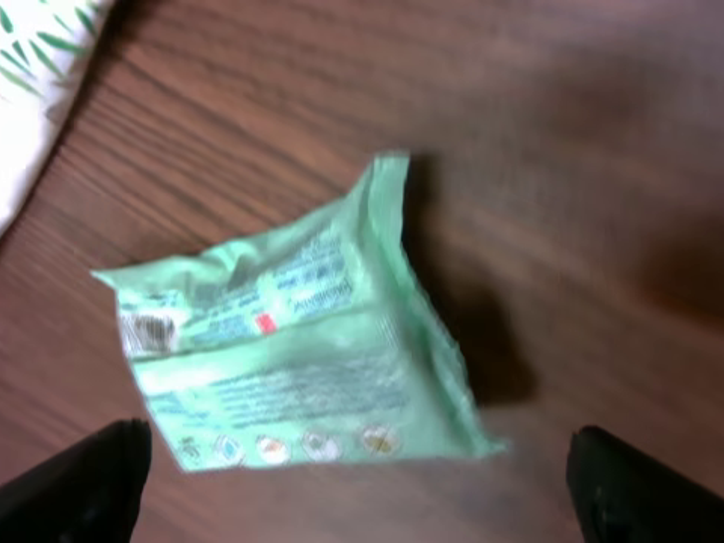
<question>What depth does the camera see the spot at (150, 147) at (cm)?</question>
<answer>16.8 centimeters</answer>
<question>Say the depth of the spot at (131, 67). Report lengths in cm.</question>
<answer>16.3 centimeters</answer>
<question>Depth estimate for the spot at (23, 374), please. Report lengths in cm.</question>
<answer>23.6 centimeters</answer>
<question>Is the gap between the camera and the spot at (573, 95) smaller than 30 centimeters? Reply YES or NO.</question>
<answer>YES</answer>
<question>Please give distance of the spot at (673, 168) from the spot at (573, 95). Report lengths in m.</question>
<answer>0.028 meters</answer>
